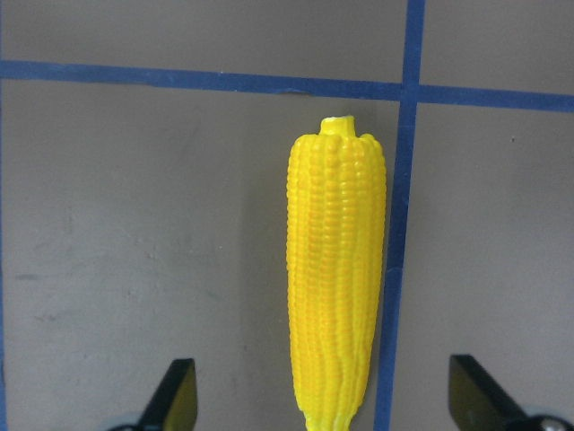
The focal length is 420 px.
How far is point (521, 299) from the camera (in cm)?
24.7
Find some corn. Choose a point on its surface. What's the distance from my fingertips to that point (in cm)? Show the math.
Where the fingertips would meet: pixel (319, 367), depth ≈ 16.0 cm
Corn: pixel (335, 172), depth ≈ 19.3 cm
Ahead = object depth - fingertip depth = 19.3 - 16.0 = 3.3 cm
Right of the fingertips ≈ 1.0 cm
Down from the fingertips ≈ -7.8 cm
Distance = √(ahead² + right² + down²) = √(3.3² + 1.0² + (-7.8)²) = 8.5 cm
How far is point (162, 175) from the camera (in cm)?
23.6
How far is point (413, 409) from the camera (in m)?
0.256
